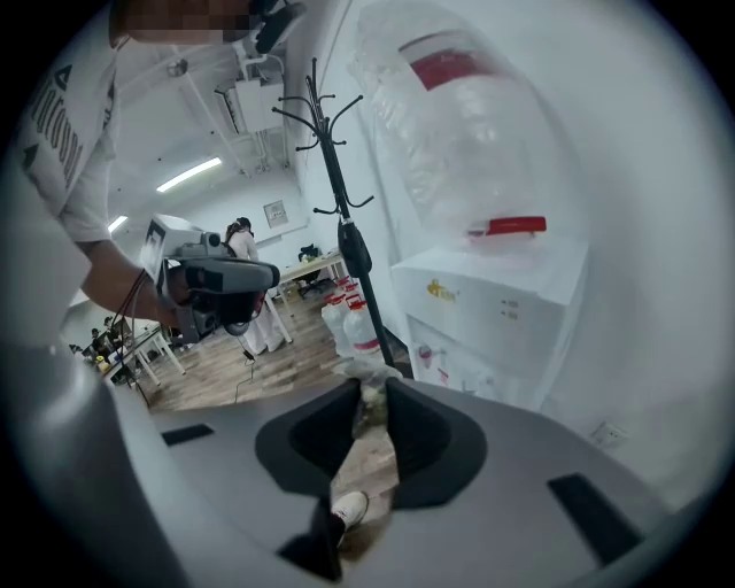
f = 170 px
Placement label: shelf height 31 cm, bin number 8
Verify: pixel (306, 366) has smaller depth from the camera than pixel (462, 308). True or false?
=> False
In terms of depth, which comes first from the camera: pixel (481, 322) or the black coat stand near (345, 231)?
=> Going with pixel (481, 322).
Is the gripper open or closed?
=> It looks slightly open.
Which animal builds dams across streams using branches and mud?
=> The beaver
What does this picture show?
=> A fisheye view from a gripper shows a white room with a wooden-look floor, a black coat stand, a white water dispenser with a large bottle on top, and people near tables.
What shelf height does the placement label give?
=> The label gives a shelf height of 31 cm.
